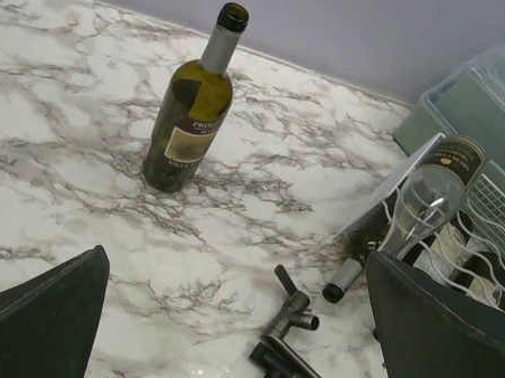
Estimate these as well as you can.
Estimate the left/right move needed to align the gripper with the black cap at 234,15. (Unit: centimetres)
Left 1.4 centimetres
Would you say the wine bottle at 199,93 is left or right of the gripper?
Left
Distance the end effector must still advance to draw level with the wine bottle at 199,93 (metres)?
0.320 metres
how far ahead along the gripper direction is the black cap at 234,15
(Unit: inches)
12.5 inches
